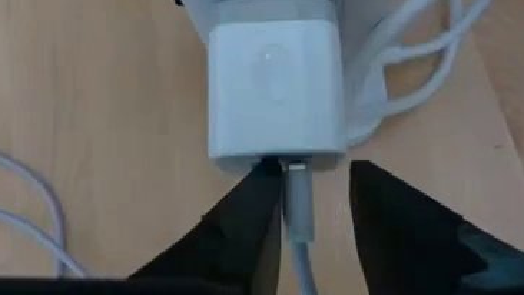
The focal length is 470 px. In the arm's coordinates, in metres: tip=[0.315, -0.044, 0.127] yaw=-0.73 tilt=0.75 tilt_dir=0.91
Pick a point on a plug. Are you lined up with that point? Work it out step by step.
Plug: pixel (301, 212)
Where the gripper would land if lowered straight down: (312, 180)
Error right in the picture ≈ -0.002 m
Error up in the picture ≈ -0.008 m
Picture right, in the arm's axes = (cos(yaw), sin(yaw)) = (cos(-0.73), sin(-0.73)) = (0.745, -0.667)
Picture up, in the arm's axes = (-sin(yaw), cos(yaw)) = (0.667, 0.745)
Move = error right * picture right + error up * picture up = -0.002 * (0.745, -0.667) + (-0.008) * (0.667, 0.745) = (-0.007, -0.005) m
Goal = tip + move = (0.315, -0.044) + (-0.007, -0.005) = (0.308, -0.049) m
Length of the move = sqrt((-0.007)^2 + (-0.005)^2) = 0.009 m
Lined up (within 0.02 m)? 0.009 < 0.02, so yes
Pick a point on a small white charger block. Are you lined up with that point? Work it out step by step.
Small white charger block: pixel (278, 95)
Where the gripper would land if lowered straight down: (312, 180)
Error right in the picture ≈ -0.006 m
Error up in the picture ≈ 0.015 m
Picture right, in the arm's axes = (cos(yaw), sin(yaw)) = (cos(-0.73), sin(-0.73)) = (0.745, -0.667)
Picture up, in the arm's axes = (-sin(yaw), cos(yaw)) = (0.667, 0.745)
Move = error right * picture right + error up * picture up = -0.006 * (0.745, -0.667) + 0.015 * (0.667, 0.745) = (0.006, 0.015) m
Goal = tip + move = (0.315, -0.044) + (0.006, 0.015) = (0.321, -0.029) m
Length of the move = sqrt(0.006^2 + 0.015^2) = 0.016 m
Lined up (within 0.02 m)? 0.016 < 0.02, so yes
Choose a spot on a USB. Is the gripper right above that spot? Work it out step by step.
USB: pixel (17, 219)
Where the gripper would land if lowered straight down: (312, 180)
Error right in the picture ≈ -0.140 m
Error up in the picture ≈ 0.008 m (as if seen from straight overhead; perspective puts the point's pixel below the landing spot)
Picture right, in the arm's axes = (cos(yaw), sin(yaw)) = (cos(-0.73), sin(-0.73)) = (0.745, -0.667)
Picture up, in the arm's axes = (-sin(yaw), cos(yaw)) = (0.667, 0.745)
Move = error right * picture right + error up * picture up = -0.140 * (0.745, -0.667) + 0.008 * (0.667, 0.745) = (-0.099, 0.099) m
Goal = tip + move = (0.315, -0.044) + (-0.099, 0.099) = (0.216, 0.055) m
Length of the move = sqrt((-0.099)^2 + 0.099^2) = 0.140 m
Lined up (within 0.02 m)? 0.140 >= 0.02, so no
